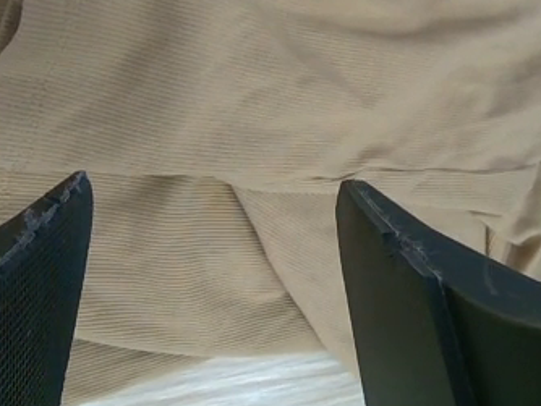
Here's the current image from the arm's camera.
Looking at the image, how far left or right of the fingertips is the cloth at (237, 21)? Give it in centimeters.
Right: 0.6 centimetres.
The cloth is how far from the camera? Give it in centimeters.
Around 23.4 centimetres.
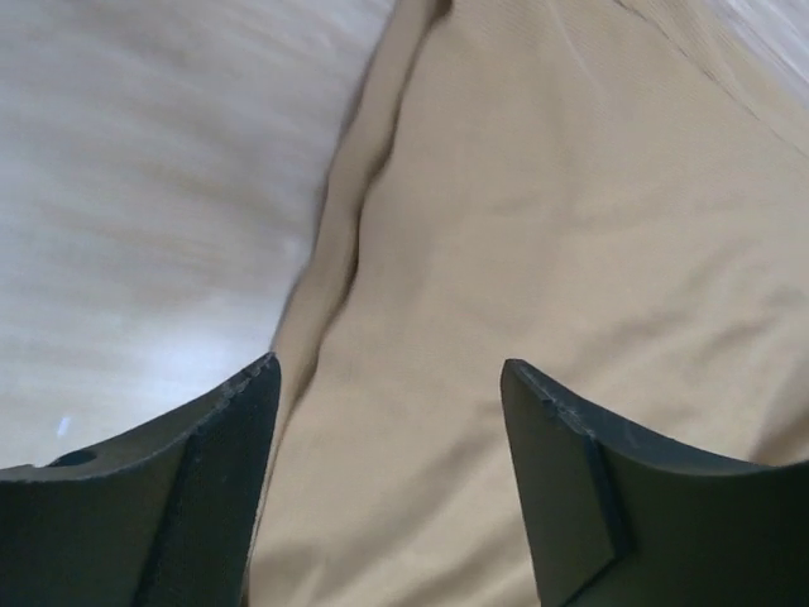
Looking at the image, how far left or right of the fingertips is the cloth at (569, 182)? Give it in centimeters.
Right: 7.5 centimetres.
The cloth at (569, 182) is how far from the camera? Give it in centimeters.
Around 21.5 centimetres.
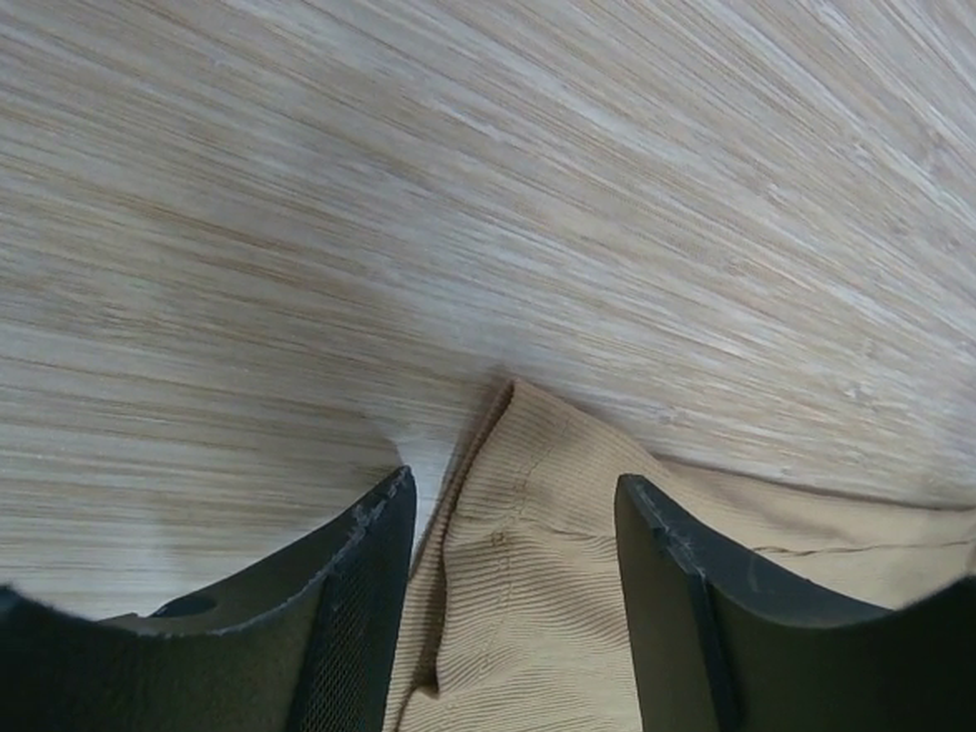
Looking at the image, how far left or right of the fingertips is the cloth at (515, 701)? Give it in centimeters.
Left: 0.2 centimetres.
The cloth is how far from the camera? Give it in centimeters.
Around 19.6 centimetres.
